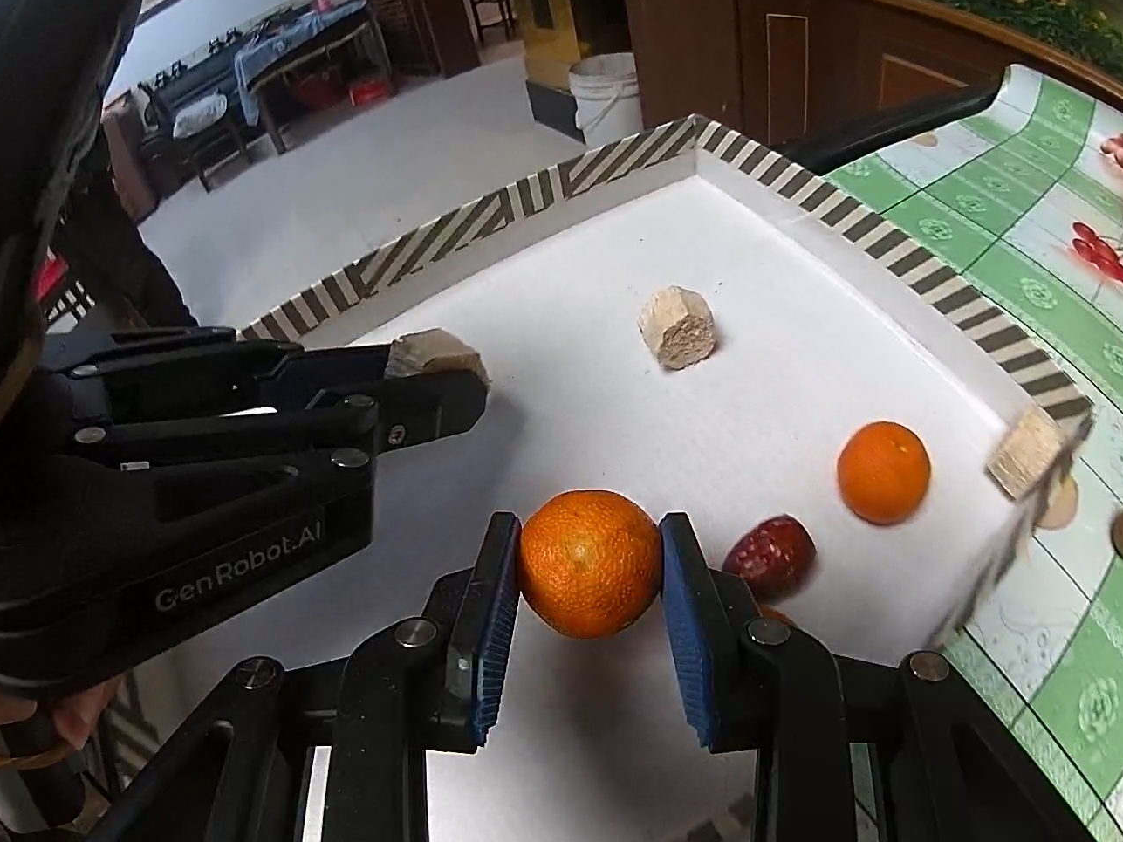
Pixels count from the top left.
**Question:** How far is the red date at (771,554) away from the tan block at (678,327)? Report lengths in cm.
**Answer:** approx 8.1cm

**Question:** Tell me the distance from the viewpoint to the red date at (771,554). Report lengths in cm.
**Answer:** Roughly 13.4cm from the viewpoint.

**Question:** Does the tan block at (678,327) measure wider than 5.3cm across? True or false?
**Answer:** false

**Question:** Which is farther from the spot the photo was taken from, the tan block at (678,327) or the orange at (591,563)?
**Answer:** Probably the tan block.

